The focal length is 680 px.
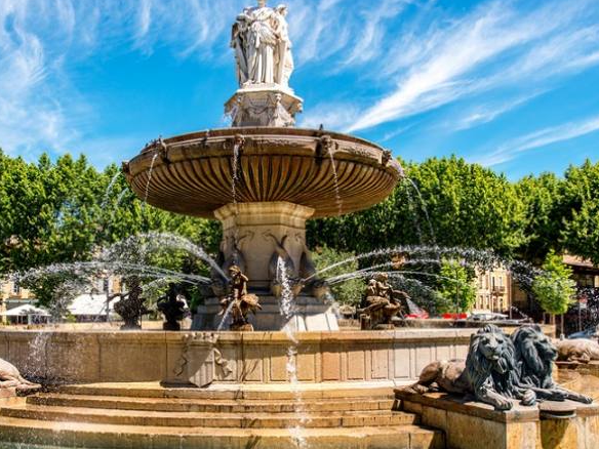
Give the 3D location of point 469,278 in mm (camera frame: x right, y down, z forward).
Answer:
(8682, 2766, 35505)

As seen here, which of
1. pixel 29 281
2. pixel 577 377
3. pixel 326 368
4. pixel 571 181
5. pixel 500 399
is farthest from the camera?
pixel 571 181

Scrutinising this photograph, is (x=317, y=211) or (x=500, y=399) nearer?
(x=500, y=399)

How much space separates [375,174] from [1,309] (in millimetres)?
47066

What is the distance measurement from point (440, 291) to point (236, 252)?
23.9m

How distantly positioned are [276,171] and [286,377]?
12.0 feet

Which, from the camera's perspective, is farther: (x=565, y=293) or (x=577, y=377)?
(x=565, y=293)

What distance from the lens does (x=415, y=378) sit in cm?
876

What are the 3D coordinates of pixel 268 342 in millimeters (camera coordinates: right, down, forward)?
(-381, 1433, 8214)

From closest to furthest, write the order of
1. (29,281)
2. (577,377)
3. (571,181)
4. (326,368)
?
(326,368) → (577,377) → (29,281) → (571,181)

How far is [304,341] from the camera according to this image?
8.27 meters

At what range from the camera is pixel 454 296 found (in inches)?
1346

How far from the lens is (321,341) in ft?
27.4

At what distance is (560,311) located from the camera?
3309cm

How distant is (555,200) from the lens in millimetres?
35777

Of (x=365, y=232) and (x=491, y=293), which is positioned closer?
(x=365, y=232)

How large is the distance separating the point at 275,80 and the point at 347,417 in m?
8.00

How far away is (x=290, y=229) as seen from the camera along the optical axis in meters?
12.4

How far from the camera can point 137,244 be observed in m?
31.8

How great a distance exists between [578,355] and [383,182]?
539cm

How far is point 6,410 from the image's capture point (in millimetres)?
8129

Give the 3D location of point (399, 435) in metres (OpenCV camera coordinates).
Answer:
(1.04, 2.20, 7.15)

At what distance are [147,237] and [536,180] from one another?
22704 mm
